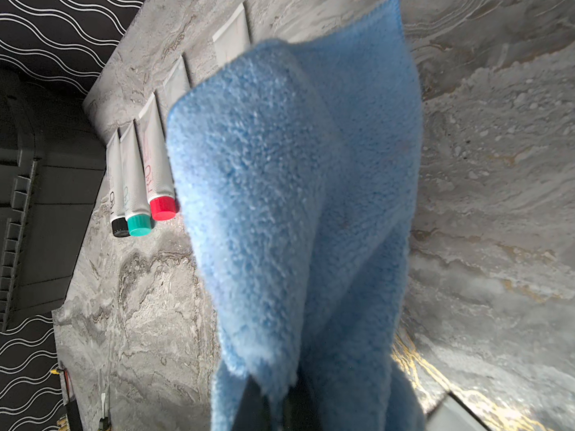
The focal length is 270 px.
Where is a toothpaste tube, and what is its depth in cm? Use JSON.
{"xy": [160, 190], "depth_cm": 32.8}
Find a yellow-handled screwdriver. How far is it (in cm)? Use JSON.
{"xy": [104, 425], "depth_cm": 48.3}
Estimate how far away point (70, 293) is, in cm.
58.9
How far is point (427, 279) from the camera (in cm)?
18.3
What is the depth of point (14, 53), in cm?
42.7
